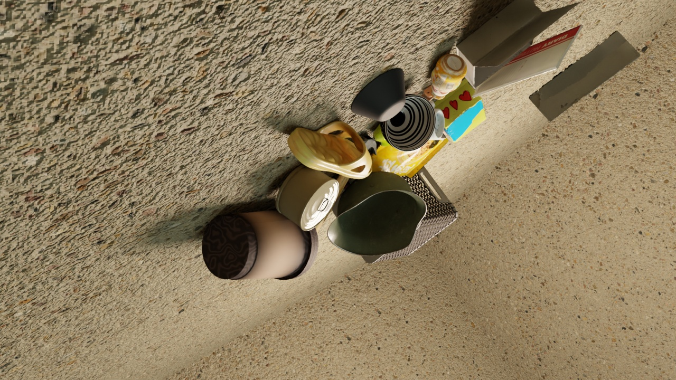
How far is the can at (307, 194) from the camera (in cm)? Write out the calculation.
Edge pixels: (322, 172), (290, 220)
Physical size across the line of sight ≈ 12.4 cm
Size in pixels = √((322 − 290)² + (220 − 172)²) = 58 px
Focal length ≈ 480 px
Distance = focal length × physical size ÷ size in pixels = 480 × 12.4 ÷ 58 = 102.6 cm
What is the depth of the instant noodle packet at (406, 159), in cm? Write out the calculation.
Edge pixels: (372, 156), (438, 152)
Physical size across the line of sight ≈ 17.6 cm
Size in pixels = √((438 − 372)² + (156 − 152)²) = 66 px
Distance = focal length × physical size ÷ size in pixels = 480 × 17.6 ÷ 66 = 128.0 cm
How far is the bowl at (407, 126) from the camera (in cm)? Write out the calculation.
Edge pixels: (431, 104), (391, 145)
Physical size across the line of sight ≈ 12.4 cm
Size in pixels = √((431 − 391)² + (145 − 104)²) = 57 px
Distance = focal length × physical size ÷ size in pixels = 480 × 12.4 ÷ 57 = 104.4 cm
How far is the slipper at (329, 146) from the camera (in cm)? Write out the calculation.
Edge pixels: (287, 139), (371, 159)
Physical size across the line of sight ≈ 16.5 cm
Size in pixels = √((371 − 287)² + (159 − 139)²) = 86 px
Distance = focal length × physical size ÷ size in pixels = 480 × 16.5 ÷ 86 = 92.1 cm
